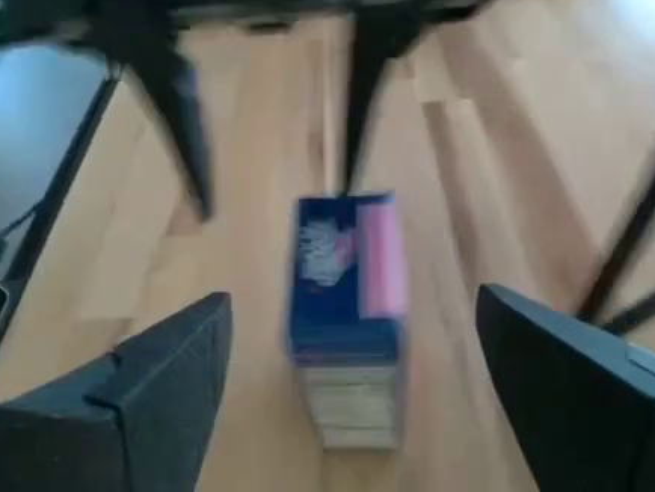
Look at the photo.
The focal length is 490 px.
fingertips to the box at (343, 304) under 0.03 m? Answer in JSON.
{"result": false}

